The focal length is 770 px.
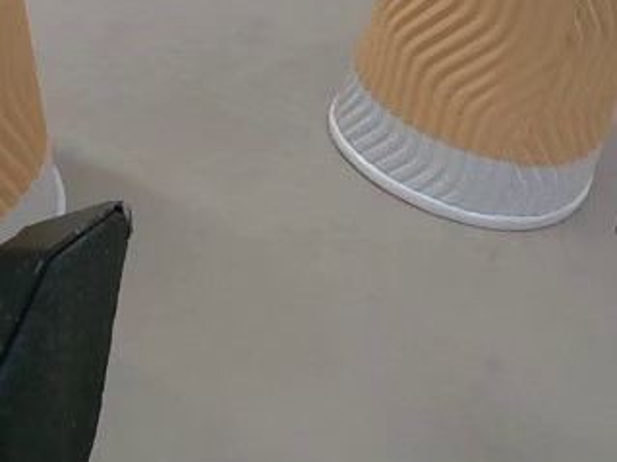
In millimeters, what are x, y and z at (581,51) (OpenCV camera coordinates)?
(62, -41, 171)

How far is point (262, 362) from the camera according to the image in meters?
0.147

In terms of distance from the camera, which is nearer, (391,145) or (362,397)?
(362,397)

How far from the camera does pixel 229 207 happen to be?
0.177 metres

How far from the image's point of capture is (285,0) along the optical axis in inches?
10.03

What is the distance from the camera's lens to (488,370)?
0.155m

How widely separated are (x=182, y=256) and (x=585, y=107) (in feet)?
0.334

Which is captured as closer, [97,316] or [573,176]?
[97,316]

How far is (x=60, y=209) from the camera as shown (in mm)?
166

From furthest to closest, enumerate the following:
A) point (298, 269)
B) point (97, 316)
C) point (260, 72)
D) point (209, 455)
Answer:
point (260, 72)
point (298, 269)
point (209, 455)
point (97, 316)

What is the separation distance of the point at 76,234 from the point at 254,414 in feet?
0.203

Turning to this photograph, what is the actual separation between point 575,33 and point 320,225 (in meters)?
0.072

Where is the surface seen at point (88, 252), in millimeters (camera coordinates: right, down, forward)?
(-25, 2, 89)

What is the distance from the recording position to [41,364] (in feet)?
0.232

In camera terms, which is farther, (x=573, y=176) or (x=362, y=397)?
(x=573, y=176)

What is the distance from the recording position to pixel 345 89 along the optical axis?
0.210 m

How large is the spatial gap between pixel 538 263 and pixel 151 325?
9.0 cm

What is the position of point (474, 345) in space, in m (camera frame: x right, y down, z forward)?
(0.034, 0.023, 0.159)

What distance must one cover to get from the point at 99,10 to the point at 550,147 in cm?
14.0

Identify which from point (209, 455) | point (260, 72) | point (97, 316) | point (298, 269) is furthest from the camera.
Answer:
point (260, 72)

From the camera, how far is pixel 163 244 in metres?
0.165

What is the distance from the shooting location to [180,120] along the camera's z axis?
198mm

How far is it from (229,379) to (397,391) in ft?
0.105
